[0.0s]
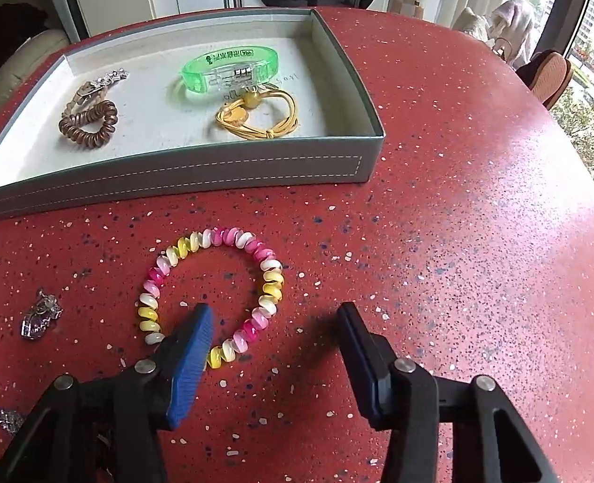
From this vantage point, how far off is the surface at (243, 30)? About 236 millimetres
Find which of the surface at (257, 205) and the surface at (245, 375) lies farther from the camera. The surface at (257, 205)
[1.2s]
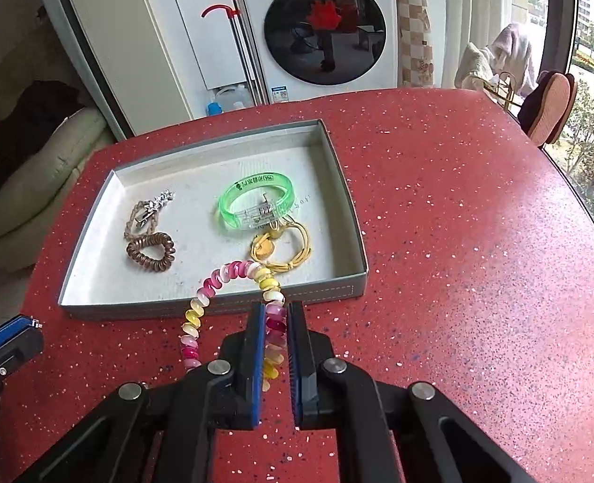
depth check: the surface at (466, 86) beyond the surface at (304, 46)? No
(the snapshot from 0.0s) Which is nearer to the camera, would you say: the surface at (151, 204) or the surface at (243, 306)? The surface at (243, 306)
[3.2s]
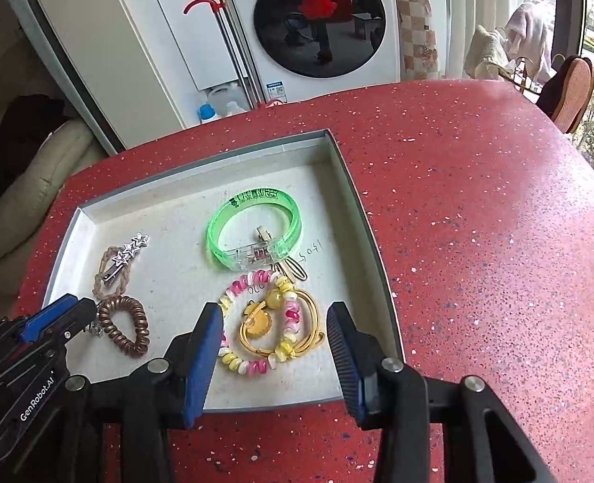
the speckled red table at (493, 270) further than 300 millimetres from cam No
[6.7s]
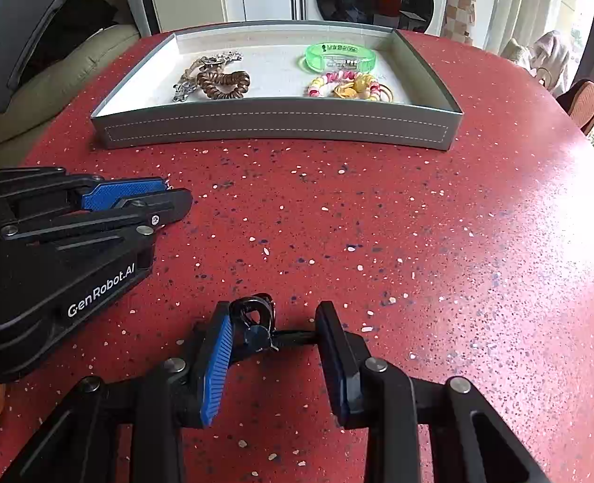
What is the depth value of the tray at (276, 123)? About 189 millimetres
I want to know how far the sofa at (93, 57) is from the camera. About 579 millimetres
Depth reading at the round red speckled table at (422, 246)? About 155 millimetres
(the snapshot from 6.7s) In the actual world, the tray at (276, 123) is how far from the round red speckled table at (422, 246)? About 125 millimetres
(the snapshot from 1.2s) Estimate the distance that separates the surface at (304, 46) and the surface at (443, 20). About 730 millimetres
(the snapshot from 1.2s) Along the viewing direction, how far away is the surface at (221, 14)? About 859 millimetres
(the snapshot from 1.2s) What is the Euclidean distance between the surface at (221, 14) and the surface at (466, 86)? About 935 millimetres
